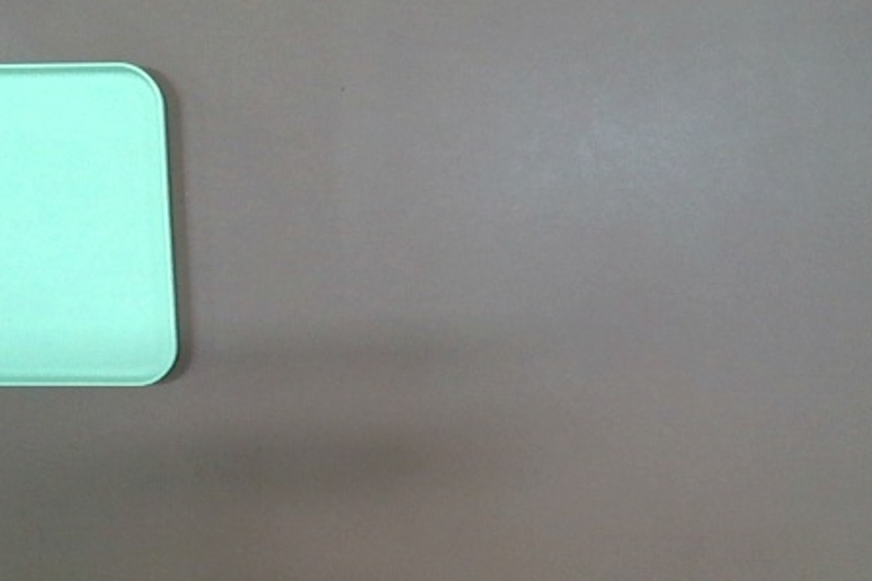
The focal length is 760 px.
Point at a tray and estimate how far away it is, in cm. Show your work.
Position in the image: (6, 250)
Endpoints: (8, 67), (8, 383)
Size in pixels = 383 - 67 = 316 px
True size ≈ 26.5 cm
Distance = focal length · true size / size in pixels = 760 · 26.5 / 316 = 63.7 cm
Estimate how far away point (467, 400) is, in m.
0.642
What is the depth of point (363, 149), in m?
0.615
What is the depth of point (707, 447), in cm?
64.0
